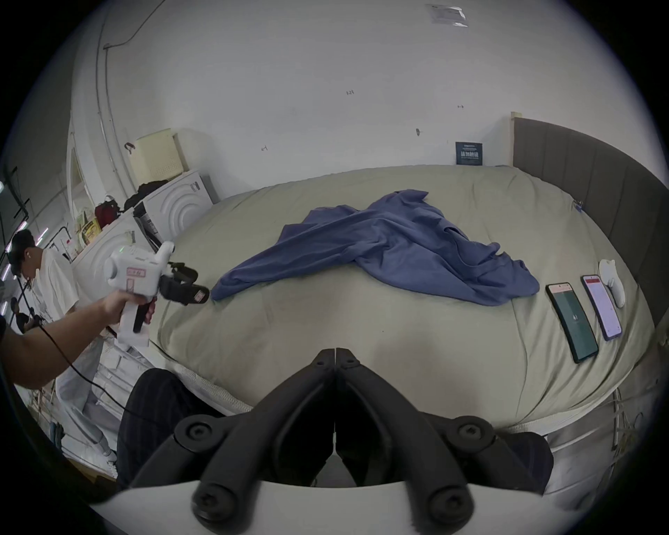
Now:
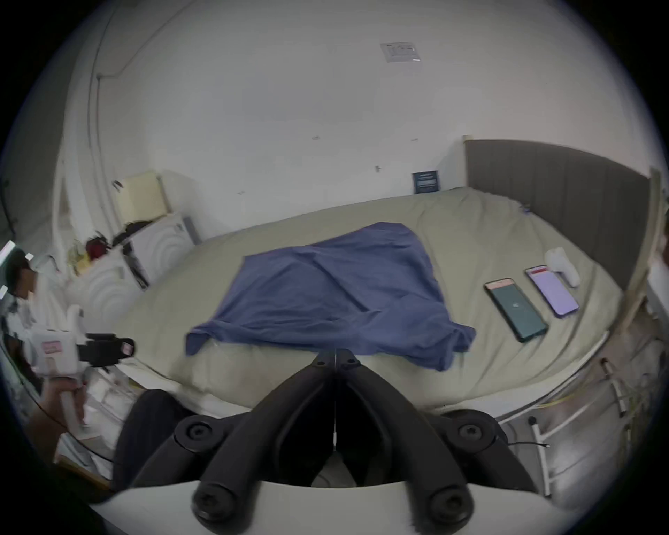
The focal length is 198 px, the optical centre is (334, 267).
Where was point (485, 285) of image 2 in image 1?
[548, 287]
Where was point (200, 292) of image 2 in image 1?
[214, 257]
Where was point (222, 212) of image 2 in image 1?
[243, 170]
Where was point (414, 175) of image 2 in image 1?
[457, 144]
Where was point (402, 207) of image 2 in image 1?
[445, 177]
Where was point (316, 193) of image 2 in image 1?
[348, 152]
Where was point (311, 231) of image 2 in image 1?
[343, 193]
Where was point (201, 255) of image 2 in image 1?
[220, 215]
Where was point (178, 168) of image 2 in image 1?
[196, 125]
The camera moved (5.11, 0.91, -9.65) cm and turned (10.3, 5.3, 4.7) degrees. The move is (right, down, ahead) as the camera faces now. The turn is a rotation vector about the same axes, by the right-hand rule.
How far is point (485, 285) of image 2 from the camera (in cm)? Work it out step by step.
Match in image 1: (548, 287)
Lens distortion: too large to triangulate
Depth by eye: about 35.1 cm
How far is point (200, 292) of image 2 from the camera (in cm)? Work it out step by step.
Match in image 1: (214, 257)
Lens distortion: too large to triangulate
Depth by eye: about 63.4 cm
